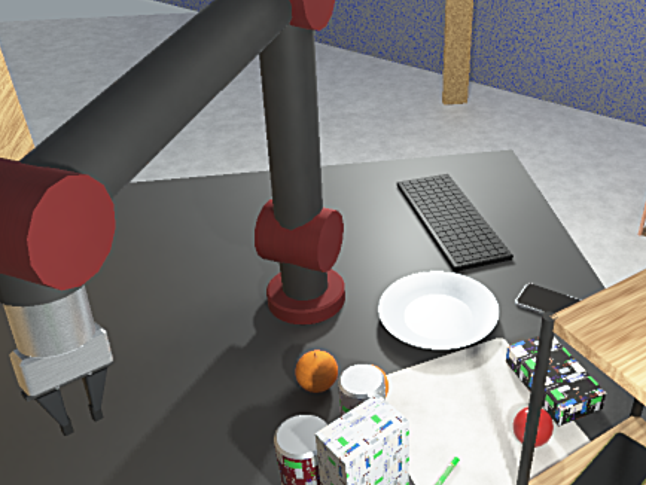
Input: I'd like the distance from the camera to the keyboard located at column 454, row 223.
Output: approximately 1.48m
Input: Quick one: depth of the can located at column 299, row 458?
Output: approximately 0.90m
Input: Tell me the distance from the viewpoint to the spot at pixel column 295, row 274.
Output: approximately 1.24m
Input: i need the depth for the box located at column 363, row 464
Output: approximately 0.85m
